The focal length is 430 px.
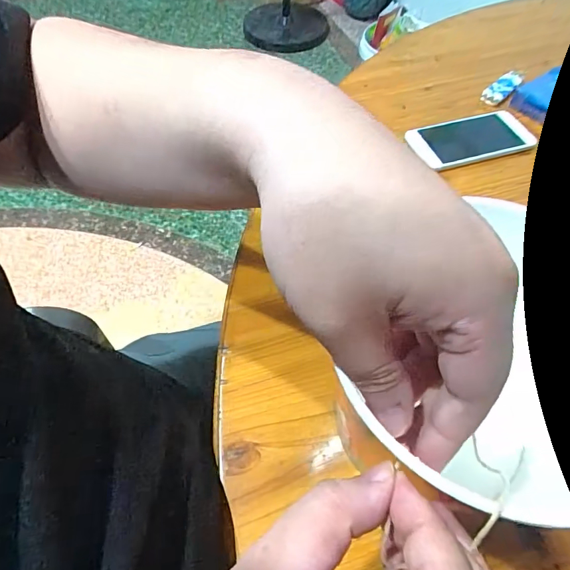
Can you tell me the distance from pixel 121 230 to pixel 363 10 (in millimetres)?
1564

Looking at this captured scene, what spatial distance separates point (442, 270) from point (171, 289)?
1206 millimetres

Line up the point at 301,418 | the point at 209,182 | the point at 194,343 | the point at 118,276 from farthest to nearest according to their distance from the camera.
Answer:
the point at 118,276 > the point at 194,343 > the point at 301,418 > the point at 209,182

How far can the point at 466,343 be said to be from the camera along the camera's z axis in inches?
5.66

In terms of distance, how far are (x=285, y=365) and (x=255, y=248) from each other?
4.72 inches

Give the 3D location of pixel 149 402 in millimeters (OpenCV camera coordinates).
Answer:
(-85, 74, 266)

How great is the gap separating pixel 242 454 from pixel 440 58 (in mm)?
546

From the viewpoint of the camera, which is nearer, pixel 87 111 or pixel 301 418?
pixel 87 111

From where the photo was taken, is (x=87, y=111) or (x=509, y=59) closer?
(x=87, y=111)

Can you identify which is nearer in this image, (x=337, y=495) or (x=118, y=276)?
(x=337, y=495)

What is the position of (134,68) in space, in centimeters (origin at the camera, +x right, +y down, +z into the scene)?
(-7.7, -11.1, 21.9)

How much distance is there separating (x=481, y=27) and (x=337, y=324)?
2.007 ft

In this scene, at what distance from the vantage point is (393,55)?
0.577 metres

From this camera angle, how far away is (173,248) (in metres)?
1.358

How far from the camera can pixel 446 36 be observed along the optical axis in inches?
22.78

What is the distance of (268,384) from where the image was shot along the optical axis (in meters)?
0.321

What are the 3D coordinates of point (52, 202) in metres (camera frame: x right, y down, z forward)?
(-0.790, -0.282, 1.447)

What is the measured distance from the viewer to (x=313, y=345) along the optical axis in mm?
339

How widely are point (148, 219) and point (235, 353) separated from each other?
1.199 metres

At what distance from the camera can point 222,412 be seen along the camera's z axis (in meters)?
0.309

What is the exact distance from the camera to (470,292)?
13.7cm

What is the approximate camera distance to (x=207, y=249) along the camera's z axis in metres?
1.347

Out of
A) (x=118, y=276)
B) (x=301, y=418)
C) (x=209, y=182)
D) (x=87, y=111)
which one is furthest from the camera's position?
(x=118, y=276)
